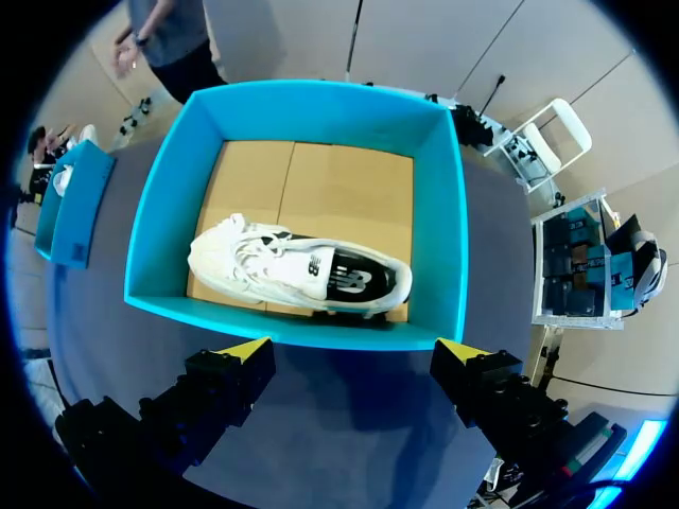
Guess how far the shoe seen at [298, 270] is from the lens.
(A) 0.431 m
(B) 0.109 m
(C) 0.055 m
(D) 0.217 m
D
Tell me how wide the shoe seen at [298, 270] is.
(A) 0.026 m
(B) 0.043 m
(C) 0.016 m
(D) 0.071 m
D
